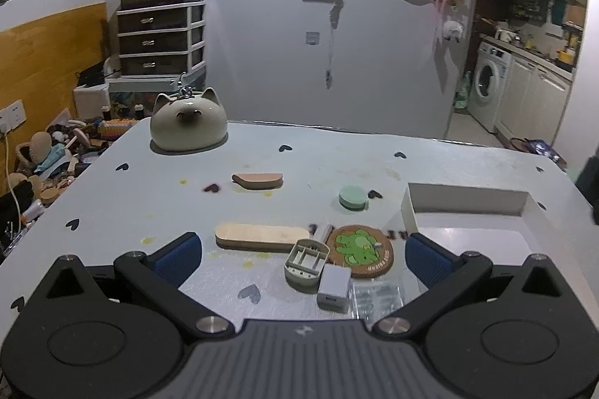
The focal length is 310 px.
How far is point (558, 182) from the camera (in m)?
0.60
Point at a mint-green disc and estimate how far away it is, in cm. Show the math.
Position in the image: (352, 198)
Edges: (338, 196), (368, 200)
Span in pixels = √((368 − 338)² + (200 − 196)²) = 30 px
Real span ≈ 5.1 cm
Depth = focal length × real span ÷ span in pixels = 310 × 5.1 ÷ 30 = 52.7 cm
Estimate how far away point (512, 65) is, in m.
2.17
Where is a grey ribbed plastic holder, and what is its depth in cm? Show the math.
Position in the image: (306, 262)
Edges: (287, 258), (321, 270)
Span in pixels = √((321 − 287)² + (270 − 258)²) = 36 px
Real span ≈ 4.7 cm
Depth = focal length × real span ÷ span in pixels = 310 × 4.7 ÷ 36 = 40.5 cm
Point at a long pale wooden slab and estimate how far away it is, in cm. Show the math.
Position in the image: (261, 236)
Edges: (215, 234), (297, 240)
Span in pixels = √((297 − 215)² + (240 − 234)²) = 82 px
Real span ≈ 11.7 cm
Depth = focal length × real span ÷ span in pixels = 310 × 11.7 ÷ 82 = 44.2 cm
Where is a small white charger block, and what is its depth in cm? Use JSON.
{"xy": [334, 288], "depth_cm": 34.5}
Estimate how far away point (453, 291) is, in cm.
7.2
